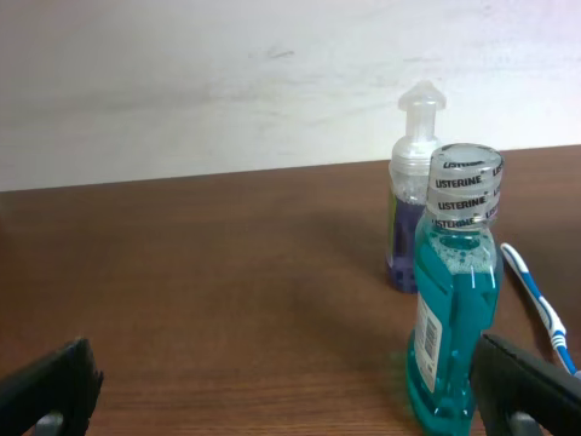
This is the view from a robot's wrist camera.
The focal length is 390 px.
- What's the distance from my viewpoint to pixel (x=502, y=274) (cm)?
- 36.0 cm
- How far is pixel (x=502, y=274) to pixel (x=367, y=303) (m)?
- 0.130 m
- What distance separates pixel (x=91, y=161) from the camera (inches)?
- 25.3 in
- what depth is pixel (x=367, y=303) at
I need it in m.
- 0.348 m
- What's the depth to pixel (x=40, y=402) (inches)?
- 2.9 in
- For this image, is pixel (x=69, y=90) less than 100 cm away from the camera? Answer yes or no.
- yes
